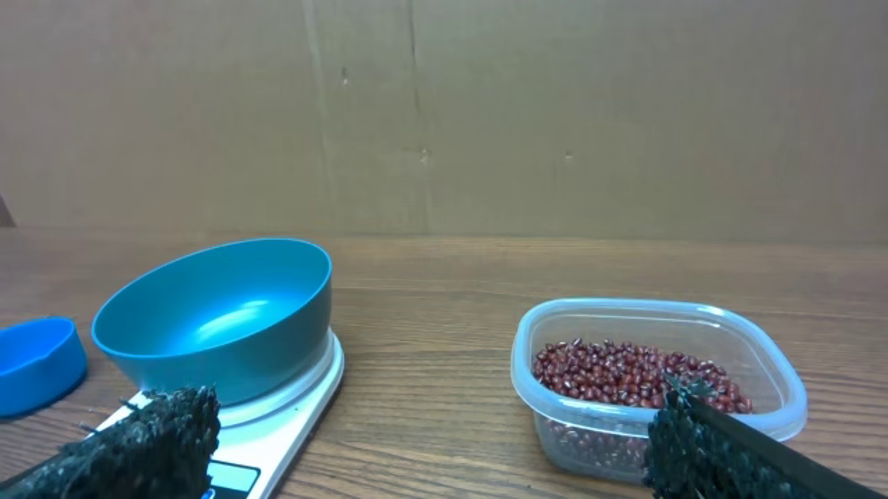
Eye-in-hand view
Query: Wrist camera view: which way, up or down, to aim the gripper at the white scale located at 269,423? Reply in plain English.
Result: Nudge it down.
Query: By how much should the gripper move forward to bring its tips level with the white scale located at 269,423 in meters? Reply in plain English.
Result: 0.163 meters more.
Query: For alignment with the white scale located at 269,423, what lateral step should the arm take in meters? Reply in plain English.
Result: Looks like 0.121 meters left.
Query: Looking at the gripper, is the deep blue bowl located at 217,320 off to its left or its right? Reply in plain English.
Result: Easy: left.
Query: tcp to the deep blue bowl located at 217,320 along the approach axis, how far
I need it in meters. Reply in plain English.
Result: About 0.265 meters, forward only.
